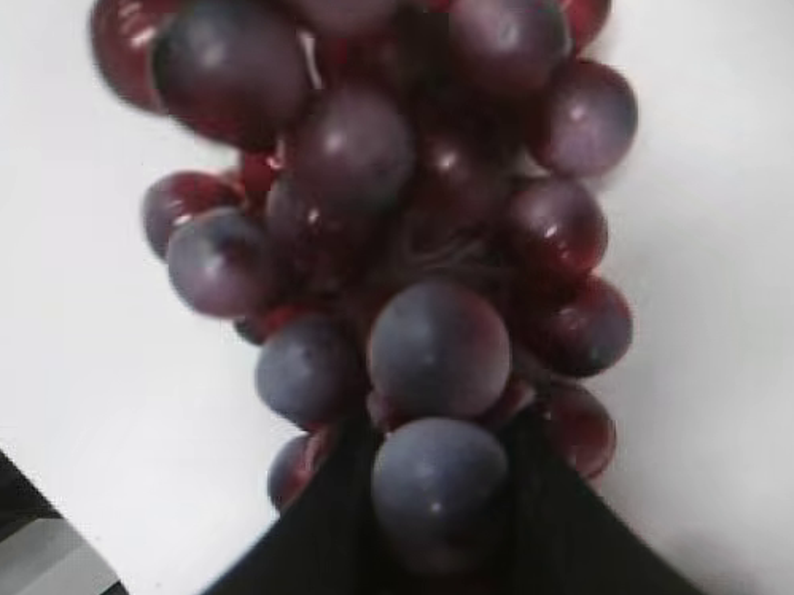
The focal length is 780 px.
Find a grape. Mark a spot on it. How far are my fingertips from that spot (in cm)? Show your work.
Where the fingertips would meet: at (444, 478), depth ≈ 12.1 cm
Grape: at (439, 358), depth ≈ 10.3 cm
Forward = object depth - fingertip depth = 10.3 - 12.1 = -1.8 cm
Right of the fingertips ≈ 0.0 cm
Down from the fingertips ≈ -2.0 cm
Straight-line distance = √(forward² + right² + down²) = √((-1.8)² + 0.0² + (-2.0)²) = 2.7 cm
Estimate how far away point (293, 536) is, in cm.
8.4
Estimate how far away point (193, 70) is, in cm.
10.1
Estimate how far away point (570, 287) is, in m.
0.130
